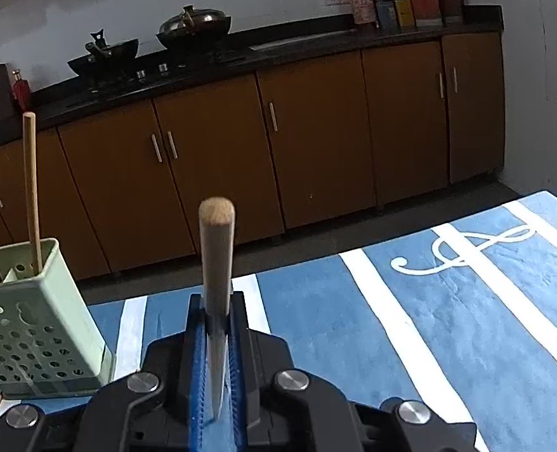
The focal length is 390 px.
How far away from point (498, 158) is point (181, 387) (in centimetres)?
199.1

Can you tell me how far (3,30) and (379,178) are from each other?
194.8 centimetres

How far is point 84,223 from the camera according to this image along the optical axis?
4.639ft

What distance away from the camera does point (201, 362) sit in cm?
9.1

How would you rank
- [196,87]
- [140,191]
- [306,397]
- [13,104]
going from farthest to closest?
[13,104], [140,191], [196,87], [306,397]

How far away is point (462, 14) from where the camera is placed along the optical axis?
1.545 meters

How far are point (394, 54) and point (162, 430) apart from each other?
1545 mm

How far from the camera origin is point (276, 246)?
1.631 m

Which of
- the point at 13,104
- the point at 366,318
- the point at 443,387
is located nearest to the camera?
the point at 443,387

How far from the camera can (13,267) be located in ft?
0.962

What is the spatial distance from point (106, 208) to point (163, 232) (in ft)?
0.823

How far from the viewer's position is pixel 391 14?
1636 millimetres

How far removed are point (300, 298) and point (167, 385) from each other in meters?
0.331

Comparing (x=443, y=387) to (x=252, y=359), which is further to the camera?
(x=443, y=387)

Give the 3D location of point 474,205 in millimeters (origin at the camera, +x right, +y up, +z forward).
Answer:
(906, 81, 1636)

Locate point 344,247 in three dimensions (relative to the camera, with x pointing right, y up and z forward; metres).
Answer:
(0.263, -0.086, 1.549)

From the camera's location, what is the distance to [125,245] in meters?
1.500

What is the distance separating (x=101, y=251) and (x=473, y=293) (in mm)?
1455

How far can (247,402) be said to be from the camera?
77 millimetres

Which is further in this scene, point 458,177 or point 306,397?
point 458,177

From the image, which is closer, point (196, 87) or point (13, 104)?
point (196, 87)

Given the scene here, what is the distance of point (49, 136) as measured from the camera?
4.027ft

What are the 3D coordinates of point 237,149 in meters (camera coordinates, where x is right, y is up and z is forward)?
(-0.147, 0.281, 1.414)
